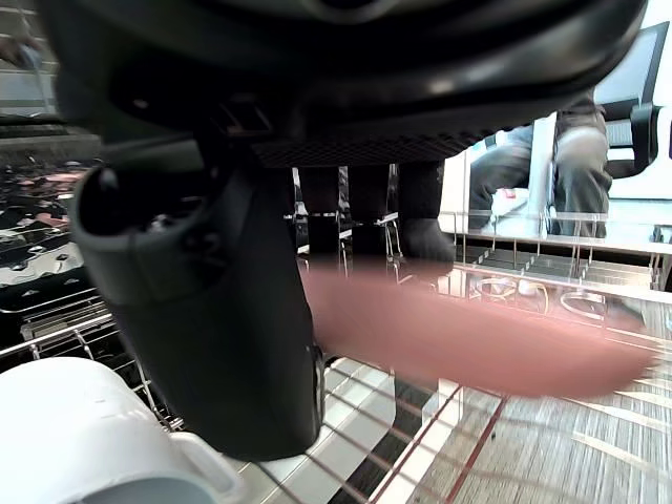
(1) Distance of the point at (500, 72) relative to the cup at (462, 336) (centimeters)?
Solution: 8.2
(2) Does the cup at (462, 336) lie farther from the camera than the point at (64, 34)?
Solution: yes
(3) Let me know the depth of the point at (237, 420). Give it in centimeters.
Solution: 6.0
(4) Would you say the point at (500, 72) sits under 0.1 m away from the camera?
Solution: yes
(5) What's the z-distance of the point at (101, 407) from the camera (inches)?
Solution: 5.9
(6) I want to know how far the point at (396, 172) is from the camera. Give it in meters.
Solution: 0.116
